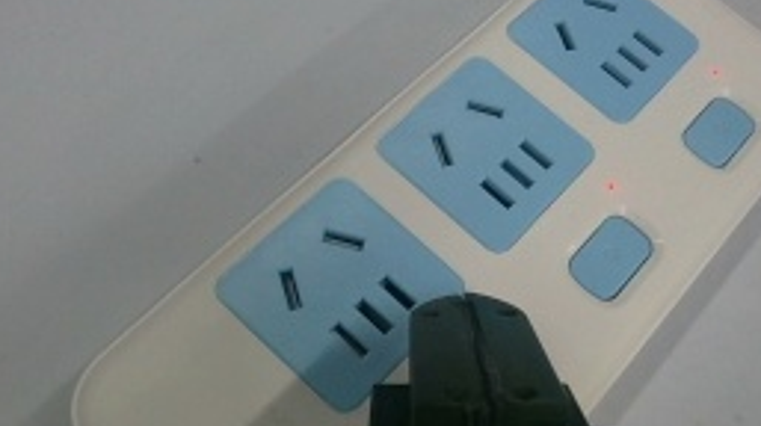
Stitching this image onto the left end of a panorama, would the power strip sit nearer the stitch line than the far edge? yes
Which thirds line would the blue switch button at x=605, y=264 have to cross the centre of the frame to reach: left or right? left
